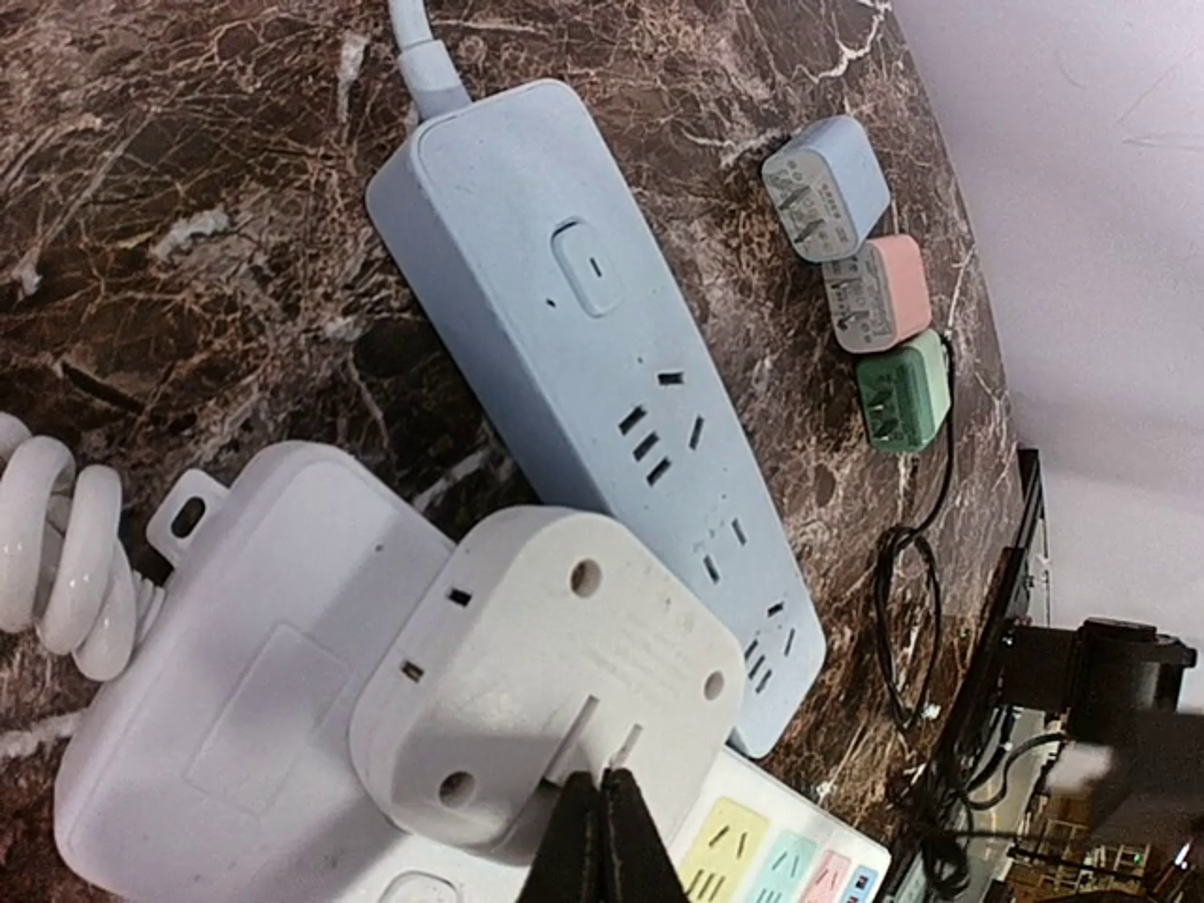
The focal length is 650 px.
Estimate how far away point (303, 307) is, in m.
0.111
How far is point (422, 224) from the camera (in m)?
0.105
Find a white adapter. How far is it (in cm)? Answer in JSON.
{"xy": [503, 211], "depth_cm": 10.7}
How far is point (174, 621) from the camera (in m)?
0.071
